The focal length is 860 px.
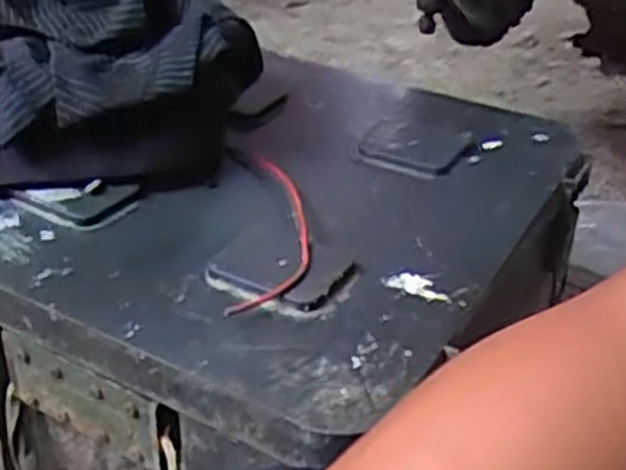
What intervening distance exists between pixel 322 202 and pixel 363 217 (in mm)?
29

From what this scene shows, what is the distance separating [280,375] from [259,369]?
1.1 centimetres

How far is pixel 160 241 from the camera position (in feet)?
1.620

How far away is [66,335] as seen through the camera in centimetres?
44.2

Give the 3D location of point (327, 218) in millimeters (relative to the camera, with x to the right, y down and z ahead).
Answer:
(9, -10, 528)

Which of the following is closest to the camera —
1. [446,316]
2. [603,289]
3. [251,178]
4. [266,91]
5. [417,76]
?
[603,289]

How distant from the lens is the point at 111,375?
0.441m

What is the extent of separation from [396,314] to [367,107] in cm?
24.7

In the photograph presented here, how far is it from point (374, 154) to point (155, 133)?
156 mm

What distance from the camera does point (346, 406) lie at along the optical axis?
390mm

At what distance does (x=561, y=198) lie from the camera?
0.576 m

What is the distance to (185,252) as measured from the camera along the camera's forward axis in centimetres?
48.7

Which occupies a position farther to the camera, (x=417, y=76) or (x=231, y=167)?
(x=417, y=76)

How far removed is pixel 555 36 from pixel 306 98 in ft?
3.853

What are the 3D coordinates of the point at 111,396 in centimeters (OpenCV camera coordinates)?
(-10.7, 8.6, 45.7)

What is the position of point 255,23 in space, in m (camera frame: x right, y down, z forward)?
(-0.108, -0.397, 1.609)

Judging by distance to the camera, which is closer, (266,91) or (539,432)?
(539,432)

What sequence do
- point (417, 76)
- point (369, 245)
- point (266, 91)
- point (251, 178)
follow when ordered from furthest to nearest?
point (417, 76) > point (266, 91) > point (251, 178) > point (369, 245)

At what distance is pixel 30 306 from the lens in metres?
0.445

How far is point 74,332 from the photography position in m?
0.437

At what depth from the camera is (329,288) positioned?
0.458m

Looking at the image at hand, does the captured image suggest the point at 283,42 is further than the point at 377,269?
Yes

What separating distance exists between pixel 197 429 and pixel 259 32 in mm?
1240
